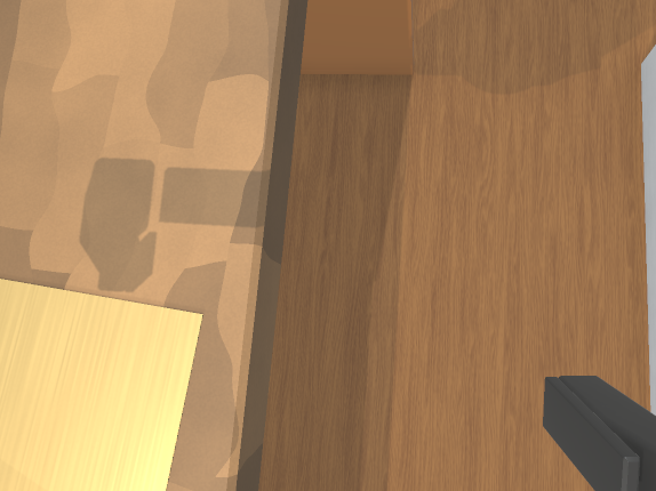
**Question:** Given the wrist camera frame, should the end effector be moved up or down to point directly at the surface at x=120, y=459?
**Answer:** Down.

**Question:** how far left-right is the surface at x=92, y=354 relative to the hand
Roughly is fine.
**Answer:** Left 0.05m.

**Question:** Do you need to move left to be aligned with the surface at x=120, y=459?
**Answer:** Yep.

**Question:** How far does the arm still need to advance before the fingertips are even with the surface at x=120, y=459? Roughly is fine.
**Answer:** 0.05m.

